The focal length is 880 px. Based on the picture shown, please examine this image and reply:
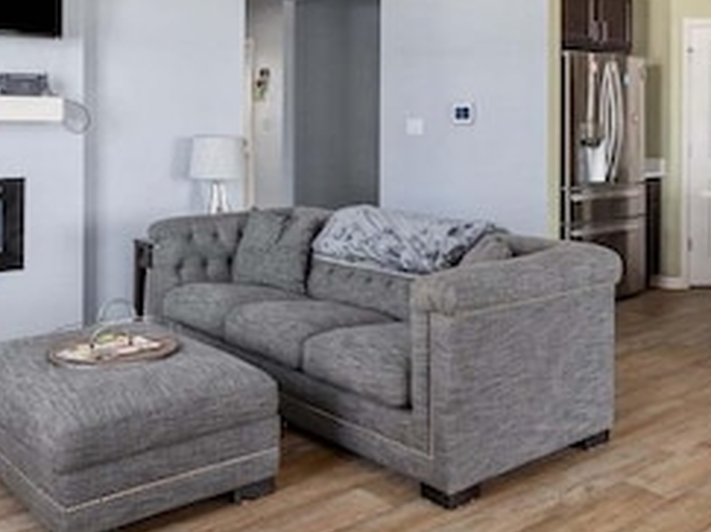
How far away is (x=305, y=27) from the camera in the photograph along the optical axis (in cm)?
808

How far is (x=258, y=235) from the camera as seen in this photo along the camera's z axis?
4.68 m

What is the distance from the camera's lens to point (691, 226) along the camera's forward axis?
6.43 metres

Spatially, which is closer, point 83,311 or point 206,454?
point 206,454

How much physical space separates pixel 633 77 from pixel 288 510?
426 centimetres

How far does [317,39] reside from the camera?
8.22 m

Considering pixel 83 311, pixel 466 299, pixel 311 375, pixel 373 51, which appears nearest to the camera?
pixel 466 299

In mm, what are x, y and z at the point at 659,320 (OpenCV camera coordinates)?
(1936, 337, 5455)

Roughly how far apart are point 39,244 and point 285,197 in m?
3.37

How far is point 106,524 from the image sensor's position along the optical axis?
9.15 feet

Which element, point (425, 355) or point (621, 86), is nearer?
point (425, 355)

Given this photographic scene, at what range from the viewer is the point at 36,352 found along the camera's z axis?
329 cm

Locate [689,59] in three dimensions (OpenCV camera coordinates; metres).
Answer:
(2.54, -1.57, 6.29)

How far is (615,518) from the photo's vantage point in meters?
2.82

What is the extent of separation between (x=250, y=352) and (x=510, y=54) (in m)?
2.78

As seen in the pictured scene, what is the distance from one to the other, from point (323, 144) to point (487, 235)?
491cm

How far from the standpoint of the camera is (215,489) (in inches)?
117

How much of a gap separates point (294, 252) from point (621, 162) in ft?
8.87

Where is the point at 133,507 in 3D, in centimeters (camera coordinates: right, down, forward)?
(-64, 69, 283)

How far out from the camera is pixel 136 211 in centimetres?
556

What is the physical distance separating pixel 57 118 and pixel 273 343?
2095 mm

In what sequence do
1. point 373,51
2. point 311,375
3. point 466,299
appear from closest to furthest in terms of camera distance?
point 466,299 → point 311,375 → point 373,51

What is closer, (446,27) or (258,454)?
(258,454)
